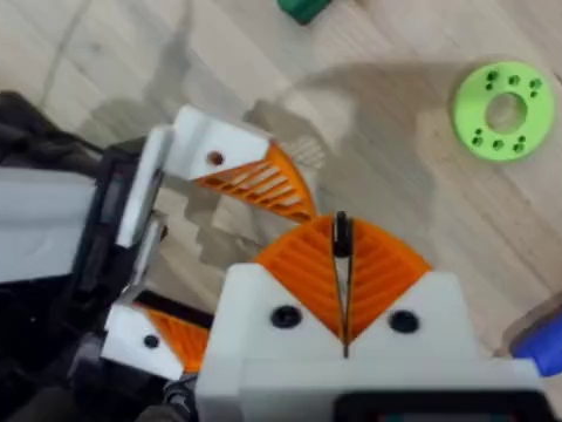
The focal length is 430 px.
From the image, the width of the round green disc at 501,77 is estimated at 9.1 centimeters.
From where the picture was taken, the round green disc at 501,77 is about 37.6 centimeters away.
